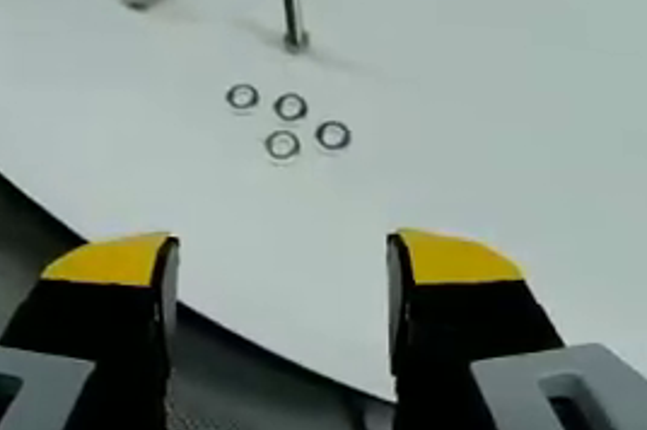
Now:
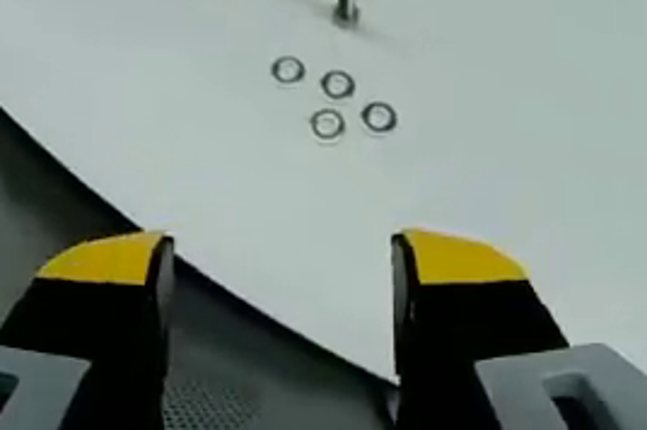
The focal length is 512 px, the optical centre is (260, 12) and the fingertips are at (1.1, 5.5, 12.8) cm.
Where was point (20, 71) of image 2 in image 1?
out of view
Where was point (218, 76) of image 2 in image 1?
[175, 107]
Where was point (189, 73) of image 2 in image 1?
[147, 106]
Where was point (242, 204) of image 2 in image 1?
[205, 228]
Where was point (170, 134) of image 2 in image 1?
[132, 166]
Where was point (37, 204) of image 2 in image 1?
[17, 247]
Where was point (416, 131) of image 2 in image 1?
[371, 147]
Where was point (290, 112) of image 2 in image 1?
[246, 136]
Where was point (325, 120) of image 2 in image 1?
[280, 142]
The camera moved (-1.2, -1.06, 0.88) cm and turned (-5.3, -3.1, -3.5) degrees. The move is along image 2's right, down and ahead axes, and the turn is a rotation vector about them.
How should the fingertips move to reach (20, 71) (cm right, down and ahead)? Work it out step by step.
In image 1: out of view, so can't triangulate
Estimated depth ≈ 31.5 cm
Right of the camera ≈ -16.1 cm
Down from the camera ≈ 3.9 cm
Offset = (right, down, depth) - fingertips = (-16.1, 3.9, 31.5) - (1.1, 5.5, 12.8) = (-17.2, -1.6, 18.7) cm
Would the fingertips close on that exact spot? no
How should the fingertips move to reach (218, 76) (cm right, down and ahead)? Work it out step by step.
In image 1: (175, 107)
Lens distortion: too large to triangulate
Estimated depth ≈ 29.6 cm
Right of the camera = (x - centre x) · depth / focal length = (218 - 260) · 29.6 / 512 = -2.4 cm
Down from the camera = (y - centre y) · depth / focal length = (76 - 12) · 29.6 / 512 = 3.7 cm
Offset = (right, down, depth) - fingertips = (-2.4, 3.7, 29.6) - (1.1, 5.5, 12.8) = (-3.5, -1.8, 16.8) cm
Would the fingertips close on that exact spot? no
